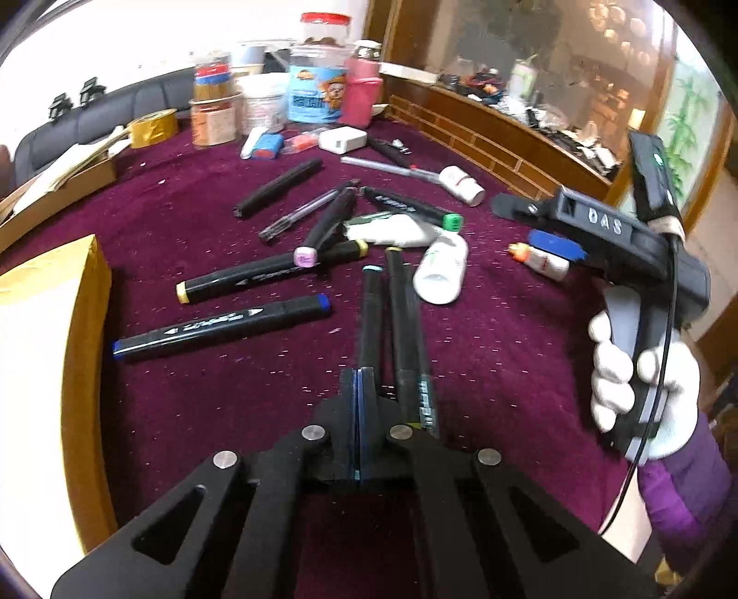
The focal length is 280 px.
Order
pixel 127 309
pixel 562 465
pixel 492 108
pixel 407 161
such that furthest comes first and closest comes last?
pixel 492 108
pixel 407 161
pixel 127 309
pixel 562 465

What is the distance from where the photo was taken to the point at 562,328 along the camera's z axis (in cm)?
22.1

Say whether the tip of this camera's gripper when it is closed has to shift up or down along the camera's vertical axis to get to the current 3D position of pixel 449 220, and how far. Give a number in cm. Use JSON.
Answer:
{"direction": "up", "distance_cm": 9.3}

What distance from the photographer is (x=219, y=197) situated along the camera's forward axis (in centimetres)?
26.4

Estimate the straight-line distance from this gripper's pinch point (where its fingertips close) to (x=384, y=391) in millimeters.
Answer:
37

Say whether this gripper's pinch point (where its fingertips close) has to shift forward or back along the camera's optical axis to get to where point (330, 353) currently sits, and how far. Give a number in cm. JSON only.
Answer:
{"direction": "forward", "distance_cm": 4.2}

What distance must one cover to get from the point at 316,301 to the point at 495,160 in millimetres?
961

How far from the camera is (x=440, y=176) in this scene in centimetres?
34.2

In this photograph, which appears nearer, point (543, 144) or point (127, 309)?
point (127, 309)

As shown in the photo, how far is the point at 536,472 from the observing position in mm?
133

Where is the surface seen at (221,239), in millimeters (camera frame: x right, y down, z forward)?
(-115, -55, 223)

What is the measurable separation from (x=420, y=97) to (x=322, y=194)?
1.071 meters

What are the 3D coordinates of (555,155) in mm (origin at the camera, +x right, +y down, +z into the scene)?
(625, -462, 633)

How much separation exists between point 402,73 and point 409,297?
1.260 m

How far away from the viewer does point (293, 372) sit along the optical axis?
0.160 meters

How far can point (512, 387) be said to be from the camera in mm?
174

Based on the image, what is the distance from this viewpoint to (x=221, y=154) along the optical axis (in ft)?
1.095

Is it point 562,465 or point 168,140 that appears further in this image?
point 168,140

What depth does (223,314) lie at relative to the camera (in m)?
0.161

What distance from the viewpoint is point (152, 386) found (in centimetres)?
13.4

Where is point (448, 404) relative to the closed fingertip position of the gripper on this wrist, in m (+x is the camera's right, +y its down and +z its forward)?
(0.058, 0.027, 0.030)

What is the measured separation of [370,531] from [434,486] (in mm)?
89

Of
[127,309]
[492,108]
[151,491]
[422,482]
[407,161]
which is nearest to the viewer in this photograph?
[422,482]

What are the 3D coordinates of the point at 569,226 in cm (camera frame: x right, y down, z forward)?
(12.2, -4.4, 12.4)

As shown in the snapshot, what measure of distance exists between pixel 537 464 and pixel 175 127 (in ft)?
2.268

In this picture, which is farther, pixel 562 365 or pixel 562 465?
pixel 562 365

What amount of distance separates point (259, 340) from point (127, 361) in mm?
94
